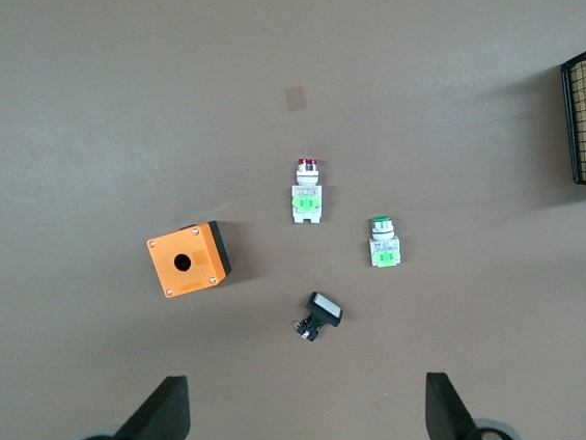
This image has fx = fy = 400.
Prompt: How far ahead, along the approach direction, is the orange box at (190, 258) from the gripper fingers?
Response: Approximately 0.330m.

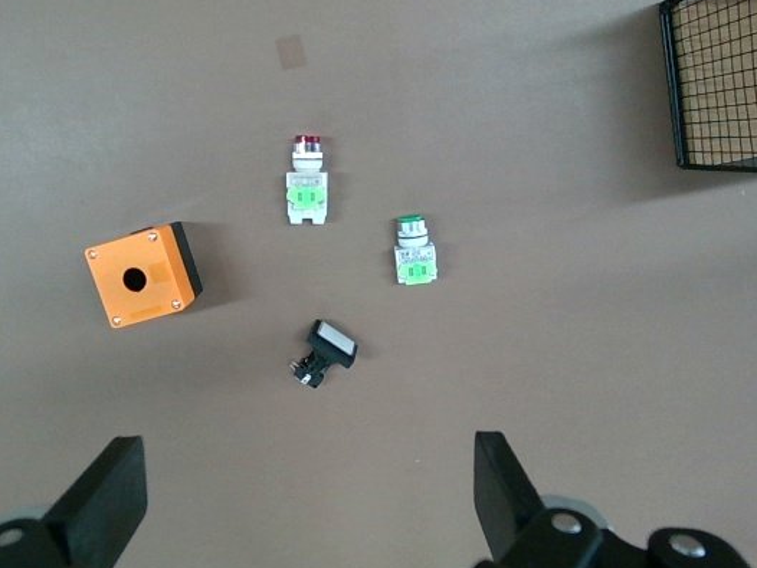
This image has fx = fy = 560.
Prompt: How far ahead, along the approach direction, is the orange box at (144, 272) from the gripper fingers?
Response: Approximately 0.331m.

